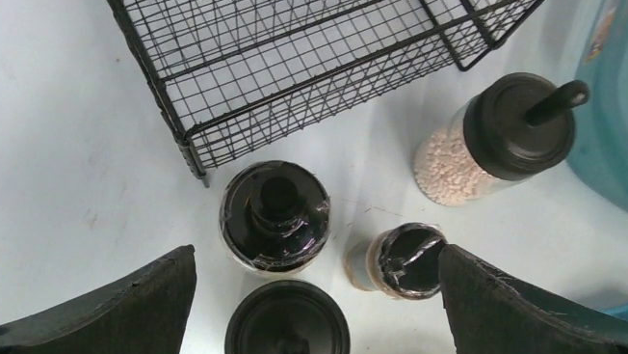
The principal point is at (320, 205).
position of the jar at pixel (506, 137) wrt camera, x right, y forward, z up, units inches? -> [4.2, 9.4, 1.6]
